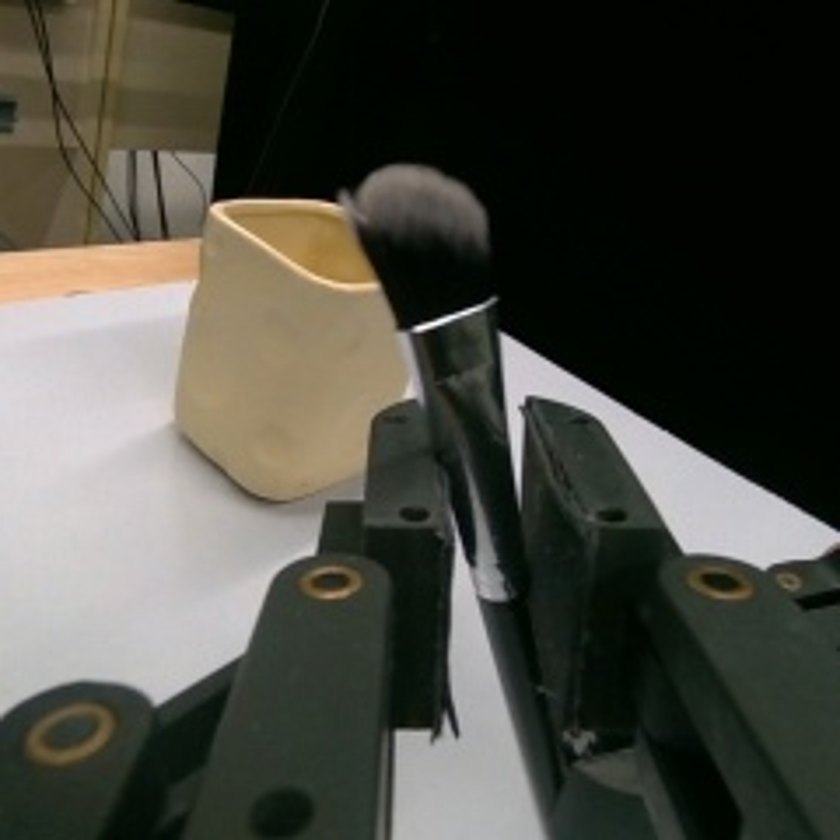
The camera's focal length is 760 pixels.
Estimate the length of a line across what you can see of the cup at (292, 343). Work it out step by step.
True size ≈ 13.2 cm
Endpoints: (292, 201), (292, 498)
Apparent size = 498 − 201 = 297 px
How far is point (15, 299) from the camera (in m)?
0.444
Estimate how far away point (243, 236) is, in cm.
28.8
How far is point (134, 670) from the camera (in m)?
0.245
